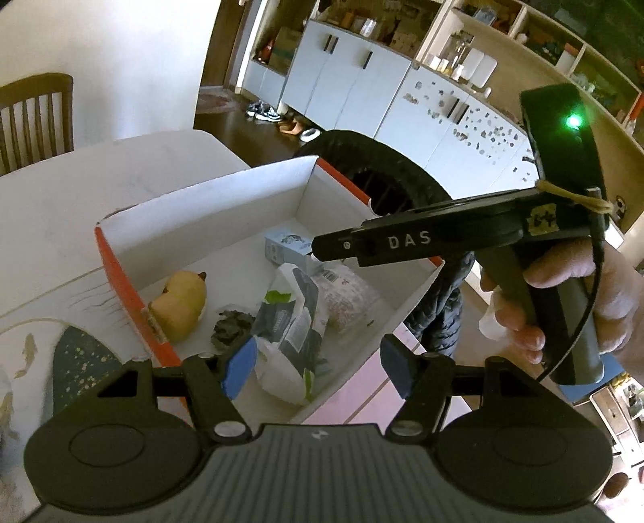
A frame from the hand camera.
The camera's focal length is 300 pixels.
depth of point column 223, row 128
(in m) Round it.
2.1 metres
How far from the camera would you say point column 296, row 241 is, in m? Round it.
0.3 metres
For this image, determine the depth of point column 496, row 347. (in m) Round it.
1.6 metres
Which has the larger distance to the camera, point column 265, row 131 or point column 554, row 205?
point column 265, row 131
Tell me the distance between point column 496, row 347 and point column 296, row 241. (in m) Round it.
1.7 metres
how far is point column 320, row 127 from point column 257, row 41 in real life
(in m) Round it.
1.2 metres
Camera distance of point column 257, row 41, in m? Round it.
2.2 metres
